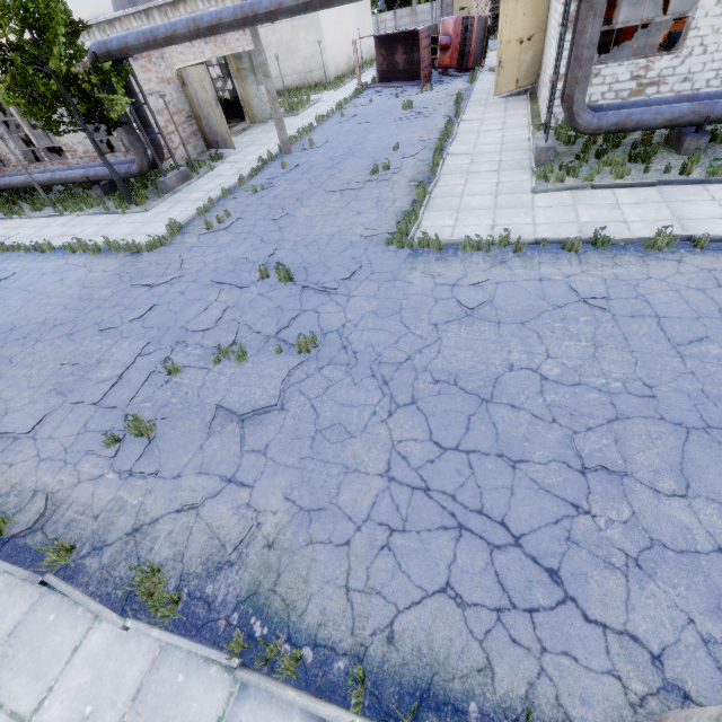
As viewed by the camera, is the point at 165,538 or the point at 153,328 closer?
the point at 165,538

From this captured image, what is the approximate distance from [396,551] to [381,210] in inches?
396

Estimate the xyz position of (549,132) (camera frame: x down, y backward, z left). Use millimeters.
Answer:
(-7811, -12344, -6461)

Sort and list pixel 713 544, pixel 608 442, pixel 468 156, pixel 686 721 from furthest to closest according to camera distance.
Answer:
pixel 468 156
pixel 608 442
pixel 713 544
pixel 686 721

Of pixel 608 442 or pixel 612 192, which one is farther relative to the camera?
pixel 612 192

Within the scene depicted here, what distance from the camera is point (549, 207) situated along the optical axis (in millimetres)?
9805

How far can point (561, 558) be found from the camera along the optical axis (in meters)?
3.97

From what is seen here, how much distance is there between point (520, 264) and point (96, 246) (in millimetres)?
13880

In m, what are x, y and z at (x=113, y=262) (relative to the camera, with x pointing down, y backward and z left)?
(-3.29, -12.05, 8.26)

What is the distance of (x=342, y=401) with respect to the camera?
6.10m

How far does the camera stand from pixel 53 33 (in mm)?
11945

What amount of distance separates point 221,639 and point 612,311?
303 inches

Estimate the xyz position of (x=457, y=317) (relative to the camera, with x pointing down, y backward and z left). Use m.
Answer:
(-0.86, -7.15, -1.91)

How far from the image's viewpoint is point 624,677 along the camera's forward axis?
128 inches

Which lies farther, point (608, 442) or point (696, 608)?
point (608, 442)

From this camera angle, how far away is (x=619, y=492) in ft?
14.3

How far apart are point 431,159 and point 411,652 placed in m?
15.3

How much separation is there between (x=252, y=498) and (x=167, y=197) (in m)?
16.2

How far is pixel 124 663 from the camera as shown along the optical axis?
3938 mm

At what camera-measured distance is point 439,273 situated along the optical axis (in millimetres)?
8312

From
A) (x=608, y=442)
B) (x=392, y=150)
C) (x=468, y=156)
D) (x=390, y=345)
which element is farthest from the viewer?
(x=392, y=150)

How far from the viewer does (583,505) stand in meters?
4.31

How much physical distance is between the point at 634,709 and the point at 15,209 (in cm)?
2722
